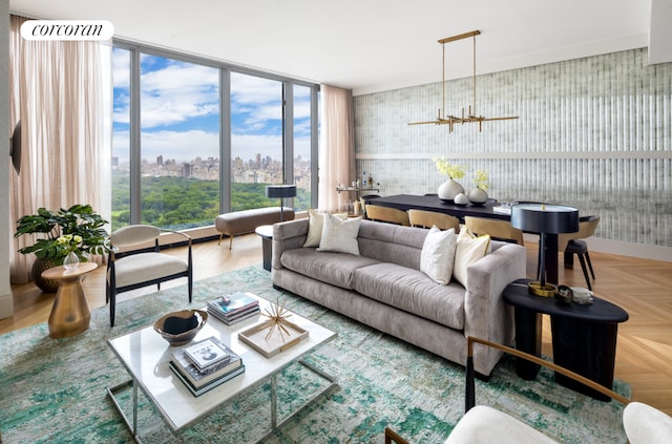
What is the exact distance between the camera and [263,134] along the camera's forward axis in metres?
6.92

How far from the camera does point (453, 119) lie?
4711mm

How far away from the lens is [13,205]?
399cm

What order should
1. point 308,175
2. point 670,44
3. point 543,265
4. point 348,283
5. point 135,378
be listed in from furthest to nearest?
point 308,175 > point 670,44 > point 348,283 > point 543,265 > point 135,378

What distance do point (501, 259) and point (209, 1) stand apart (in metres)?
3.75

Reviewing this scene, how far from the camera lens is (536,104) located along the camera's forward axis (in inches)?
226

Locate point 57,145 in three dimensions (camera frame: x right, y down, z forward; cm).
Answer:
(-329, -91, 426)

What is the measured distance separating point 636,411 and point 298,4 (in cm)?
420

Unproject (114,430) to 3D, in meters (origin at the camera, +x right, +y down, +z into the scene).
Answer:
(-1.12, 1.06, 1.83)

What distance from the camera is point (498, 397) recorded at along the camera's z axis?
2.07 metres

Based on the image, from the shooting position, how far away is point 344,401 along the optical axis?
205 cm

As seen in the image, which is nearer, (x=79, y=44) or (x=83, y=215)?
(x=83, y=215)

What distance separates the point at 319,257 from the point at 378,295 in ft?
2.64

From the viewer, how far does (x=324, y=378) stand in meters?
2.26

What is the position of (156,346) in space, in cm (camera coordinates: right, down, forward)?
(-97, 68, 195)

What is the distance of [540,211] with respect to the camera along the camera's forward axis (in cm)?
219

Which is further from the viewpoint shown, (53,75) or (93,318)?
(53,75)

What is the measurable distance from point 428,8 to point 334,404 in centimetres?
400

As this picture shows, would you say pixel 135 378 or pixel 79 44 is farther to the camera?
pixel 79 44

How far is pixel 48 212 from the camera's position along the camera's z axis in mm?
3266

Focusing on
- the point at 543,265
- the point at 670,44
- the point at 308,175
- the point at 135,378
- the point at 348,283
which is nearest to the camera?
the point at 135,378

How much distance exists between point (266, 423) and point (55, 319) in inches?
78.7

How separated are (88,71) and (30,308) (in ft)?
9.44
